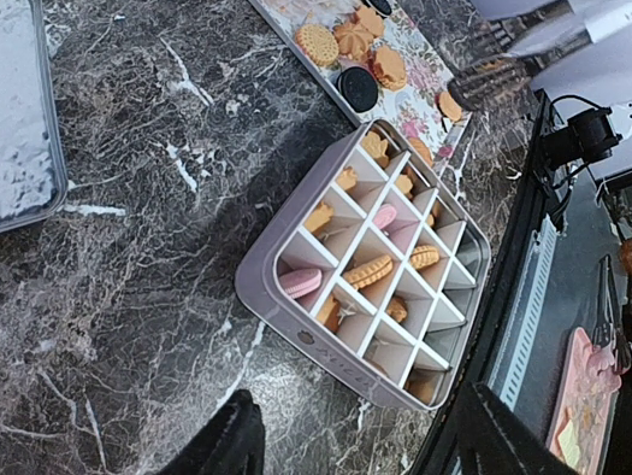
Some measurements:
Horizontal and vertical move so the jaws point at the orange cookie at <316, 40>, in mm? Tell me briefly.
=> I'd say 40 millimeters left and 61 millimeters up.
By how much should the gripper move forward to bring its tips level with the orange cookie at <316, 40>, in mm? Tell me briefly.
=> About 344 millimeters.
